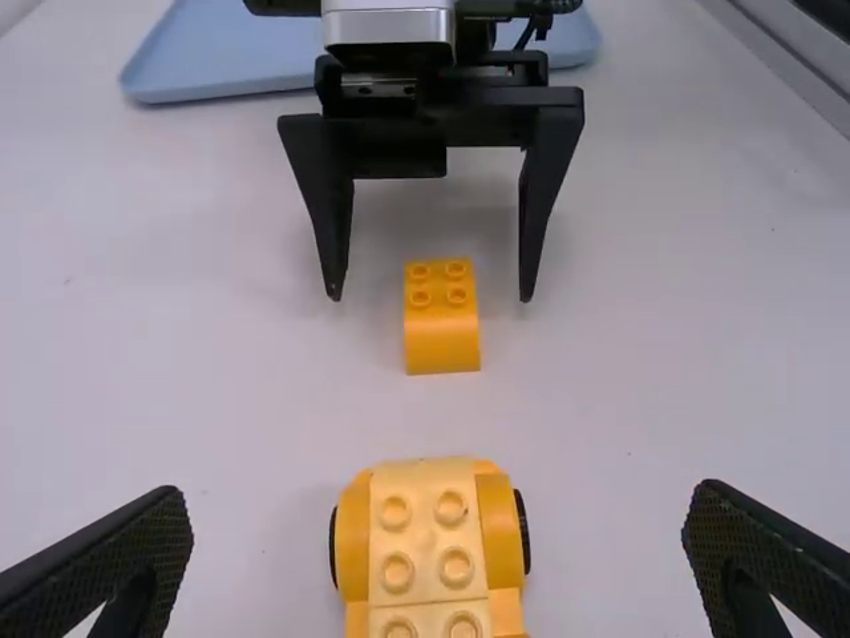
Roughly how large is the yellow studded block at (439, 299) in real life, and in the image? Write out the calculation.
Physical size ≈ 5.1 cm
Opposite edges: (437, 259), (443, 372)
Size in pixels = √((443 − 437)² + (372 − 259)²) = 113 px
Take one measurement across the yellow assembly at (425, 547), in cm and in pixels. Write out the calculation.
Physical size ≈ 5.8 cm
Opposite edges: (331, 547), (529, 547)
Size in pixels = 529 − 331 = 198 px
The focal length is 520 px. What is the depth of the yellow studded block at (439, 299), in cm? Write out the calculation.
Distance from the camera = focal length × physical size ÷ size in pixels = 520 × 5.1 ÷ 113 = 23.5 cm
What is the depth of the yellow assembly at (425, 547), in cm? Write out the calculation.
Distance from the camera = focal length × physical size ÷ size in pixels = 520 × 5.8 ÷ 198 = 15.2 cm
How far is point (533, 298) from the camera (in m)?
0.249
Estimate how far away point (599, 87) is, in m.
0.378
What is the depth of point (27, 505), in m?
0.196
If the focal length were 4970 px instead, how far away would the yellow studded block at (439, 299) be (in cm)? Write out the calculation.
Distance from the camera = focal length × physical size ÷ size in pixels = 4970 × 5.1 ÷ 113 = 224.3 cm
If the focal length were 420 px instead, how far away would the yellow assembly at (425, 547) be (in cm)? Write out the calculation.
Distance from the camera = focal length × physical size ÷ size in pixels = 420 × 5.8 ÷ 198 = 12.3 cm
